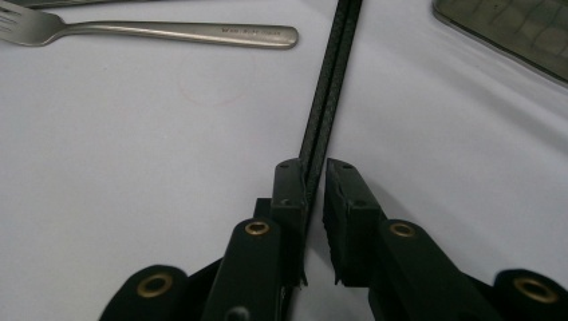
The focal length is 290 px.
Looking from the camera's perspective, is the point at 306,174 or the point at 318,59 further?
the point at 318,59

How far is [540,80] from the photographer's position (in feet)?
0.41

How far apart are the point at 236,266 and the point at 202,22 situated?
0.14m

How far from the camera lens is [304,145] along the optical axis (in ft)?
0.39

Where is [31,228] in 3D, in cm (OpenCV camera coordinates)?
(-10.7, 2.9, 12.3)

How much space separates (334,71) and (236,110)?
48mm

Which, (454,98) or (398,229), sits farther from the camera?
(454,98)

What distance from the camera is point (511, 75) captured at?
127mm

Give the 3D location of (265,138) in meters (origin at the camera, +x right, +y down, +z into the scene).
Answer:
(-0.008, -0.010, 0.127)

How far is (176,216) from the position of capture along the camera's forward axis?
4.66 inches

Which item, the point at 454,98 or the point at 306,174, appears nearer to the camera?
the point at 306,174

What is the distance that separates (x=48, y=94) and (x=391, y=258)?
0.17 m

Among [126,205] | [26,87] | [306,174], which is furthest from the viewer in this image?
[26,87]

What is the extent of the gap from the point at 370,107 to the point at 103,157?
0.12m

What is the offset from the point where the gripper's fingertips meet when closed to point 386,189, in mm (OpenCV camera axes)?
(32, 5, 2)

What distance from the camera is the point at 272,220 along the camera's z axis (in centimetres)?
7.2

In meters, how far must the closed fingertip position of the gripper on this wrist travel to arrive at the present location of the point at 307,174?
0.01

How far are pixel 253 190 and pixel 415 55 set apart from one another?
0.318 feet

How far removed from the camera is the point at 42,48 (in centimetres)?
15.8

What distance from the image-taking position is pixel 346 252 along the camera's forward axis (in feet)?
0.23

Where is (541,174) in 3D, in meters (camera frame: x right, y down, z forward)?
(0.099, 0.005, 0.111)

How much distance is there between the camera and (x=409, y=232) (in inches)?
2.62

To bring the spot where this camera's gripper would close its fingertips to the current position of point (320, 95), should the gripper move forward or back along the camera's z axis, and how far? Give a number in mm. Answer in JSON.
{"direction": "forward", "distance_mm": 18}

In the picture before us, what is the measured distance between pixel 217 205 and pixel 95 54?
0.11 meters

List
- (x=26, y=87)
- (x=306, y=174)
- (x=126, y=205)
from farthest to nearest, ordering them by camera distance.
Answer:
1. (x=26, y=87)
2. (x=126, y=205)
3. (x=306, y=174)

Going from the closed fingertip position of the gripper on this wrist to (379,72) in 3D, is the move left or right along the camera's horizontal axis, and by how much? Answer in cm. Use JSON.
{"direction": "right", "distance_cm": 3.5}

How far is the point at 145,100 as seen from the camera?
139 millimetres
